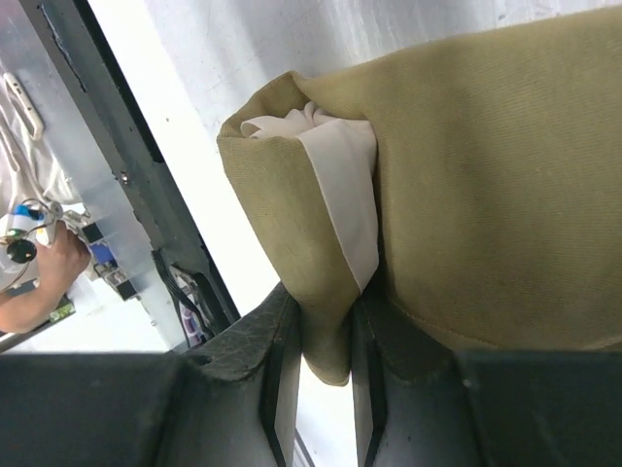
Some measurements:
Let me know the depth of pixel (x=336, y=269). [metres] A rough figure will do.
0.11 m
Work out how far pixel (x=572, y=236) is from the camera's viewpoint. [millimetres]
73 mm
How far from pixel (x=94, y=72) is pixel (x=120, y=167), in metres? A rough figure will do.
0.09 m
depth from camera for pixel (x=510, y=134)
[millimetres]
74 mm
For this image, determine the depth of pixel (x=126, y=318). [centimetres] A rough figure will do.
209 cm
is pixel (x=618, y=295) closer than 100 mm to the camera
yes
